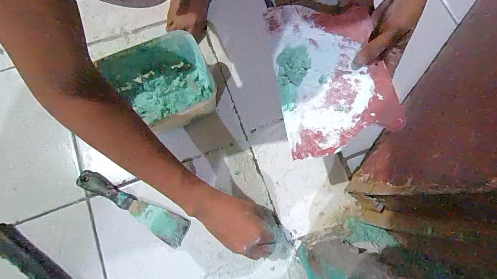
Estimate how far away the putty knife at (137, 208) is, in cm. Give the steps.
Edge pixels: (81, 171), (185, 236)
True size across the line of sight ≈ 20.5 cm
Size in the image = √((185 - 81)² + (236 - 171)²) = 123 px
Focal length ≈ 250 px
Depth = focal length × true size / size in the image = 250 × 20.5 / 123 = 41.7 cm
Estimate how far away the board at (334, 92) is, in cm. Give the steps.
Edge pixels: (296, 4), (325, 156)
True size across the line of sight ≈ 19.8 cm
Size in the image = √((325 - 296)² + (156 - 4)²) = 155 px
Depth = focal length × true size / size in the image = 250 × 19.8 / 155 = 31.9 cm
